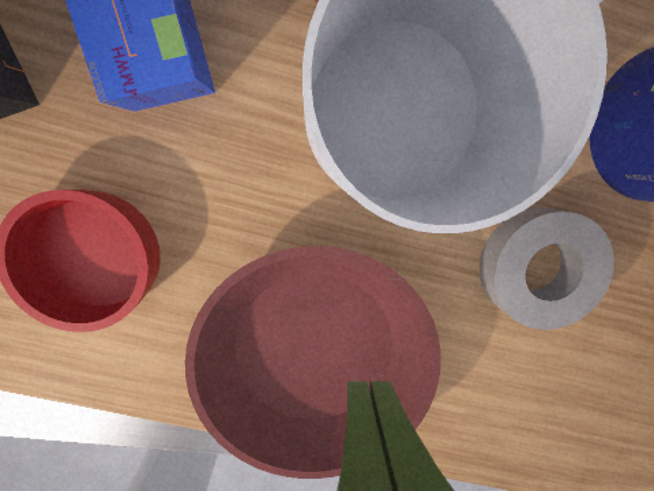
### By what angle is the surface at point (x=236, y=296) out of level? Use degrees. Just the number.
54

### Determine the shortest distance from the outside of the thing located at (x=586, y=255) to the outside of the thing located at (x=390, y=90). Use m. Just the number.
0.041

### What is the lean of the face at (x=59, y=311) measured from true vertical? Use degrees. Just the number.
4

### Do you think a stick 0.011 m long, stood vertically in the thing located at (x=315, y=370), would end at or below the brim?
Yes

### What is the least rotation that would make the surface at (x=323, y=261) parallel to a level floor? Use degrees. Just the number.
55

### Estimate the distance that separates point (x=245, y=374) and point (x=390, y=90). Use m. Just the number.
0.174

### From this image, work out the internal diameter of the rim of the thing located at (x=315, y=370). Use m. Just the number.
0.124

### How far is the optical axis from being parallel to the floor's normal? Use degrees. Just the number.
13

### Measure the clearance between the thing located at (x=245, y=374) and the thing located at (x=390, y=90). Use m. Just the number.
0.024

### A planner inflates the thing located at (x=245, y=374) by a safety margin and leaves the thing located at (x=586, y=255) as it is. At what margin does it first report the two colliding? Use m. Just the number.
0.039

